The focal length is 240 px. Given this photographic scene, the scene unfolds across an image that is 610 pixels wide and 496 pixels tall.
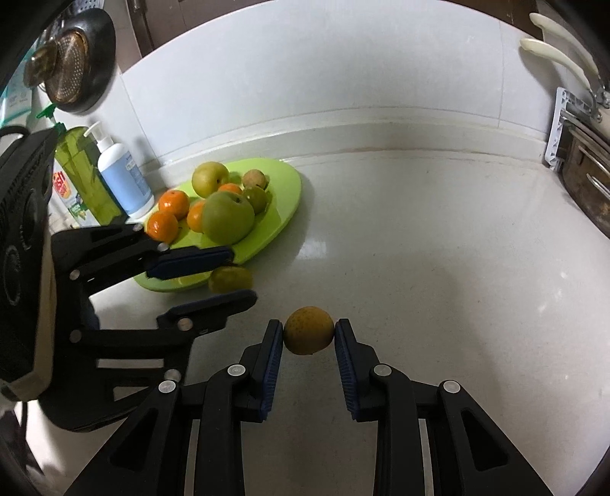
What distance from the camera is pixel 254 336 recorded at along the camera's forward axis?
0.514 ft

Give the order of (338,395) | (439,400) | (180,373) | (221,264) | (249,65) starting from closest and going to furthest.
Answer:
(439,400), (180,373), (338,395), (221,264), (249,65)

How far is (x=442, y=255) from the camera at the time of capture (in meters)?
0.170

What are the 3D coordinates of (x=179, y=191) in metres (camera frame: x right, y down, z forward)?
(-0.162, -0.090, 0.256)

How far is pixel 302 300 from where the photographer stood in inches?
6.65

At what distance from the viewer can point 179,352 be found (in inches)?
3.69

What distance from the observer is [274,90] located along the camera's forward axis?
25.7cm

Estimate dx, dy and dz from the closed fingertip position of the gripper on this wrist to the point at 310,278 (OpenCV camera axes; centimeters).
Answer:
(0.1, -2.4, 5.1)

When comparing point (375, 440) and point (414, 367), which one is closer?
point (375, 440)

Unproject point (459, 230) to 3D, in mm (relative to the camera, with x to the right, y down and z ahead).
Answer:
(140, -30, 184)

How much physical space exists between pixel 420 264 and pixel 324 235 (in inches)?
3.44

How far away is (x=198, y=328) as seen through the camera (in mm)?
108

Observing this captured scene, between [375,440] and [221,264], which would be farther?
[221,264]

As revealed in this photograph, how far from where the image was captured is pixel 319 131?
292 mm

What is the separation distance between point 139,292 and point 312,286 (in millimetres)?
190

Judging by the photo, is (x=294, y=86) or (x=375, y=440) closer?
(x=375, y=440)

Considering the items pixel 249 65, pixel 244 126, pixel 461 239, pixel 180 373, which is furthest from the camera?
pixel 244 126

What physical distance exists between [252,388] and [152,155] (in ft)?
1.434

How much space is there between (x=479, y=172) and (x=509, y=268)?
168 mm

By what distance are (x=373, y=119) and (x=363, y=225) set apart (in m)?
0.183

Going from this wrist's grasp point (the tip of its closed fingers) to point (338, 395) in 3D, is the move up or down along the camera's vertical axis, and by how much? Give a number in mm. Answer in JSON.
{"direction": "down", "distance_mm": 41}

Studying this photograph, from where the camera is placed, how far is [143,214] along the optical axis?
0.324 meters

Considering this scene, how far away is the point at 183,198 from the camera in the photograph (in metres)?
0.255

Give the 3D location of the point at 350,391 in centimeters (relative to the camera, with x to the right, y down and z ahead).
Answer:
(1.5, 4.7, 7.5)

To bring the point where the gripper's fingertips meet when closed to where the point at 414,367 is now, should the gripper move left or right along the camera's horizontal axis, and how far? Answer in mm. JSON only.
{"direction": "right", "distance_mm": 64}

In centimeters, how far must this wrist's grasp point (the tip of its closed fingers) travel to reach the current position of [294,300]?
4.3
